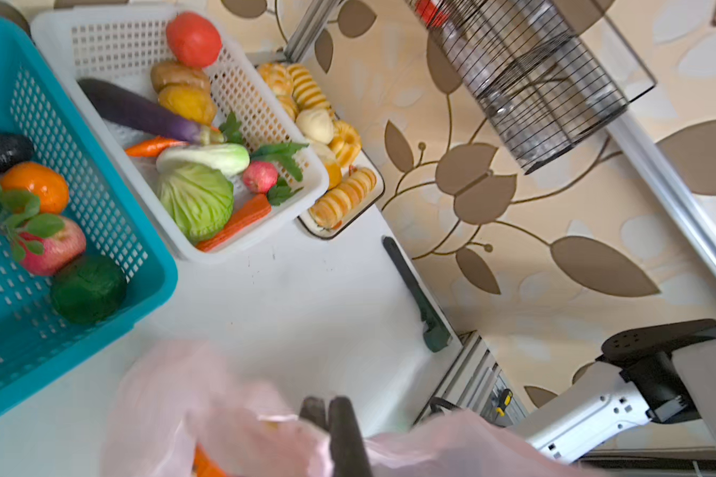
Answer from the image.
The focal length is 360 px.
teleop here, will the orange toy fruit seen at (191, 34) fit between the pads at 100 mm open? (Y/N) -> Y
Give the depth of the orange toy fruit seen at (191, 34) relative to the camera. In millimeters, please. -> approx. 524 mm
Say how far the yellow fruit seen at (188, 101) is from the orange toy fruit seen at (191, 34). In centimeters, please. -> approx. 9.1 cm
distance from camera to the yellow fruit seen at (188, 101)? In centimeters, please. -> approx. 52.5 cm
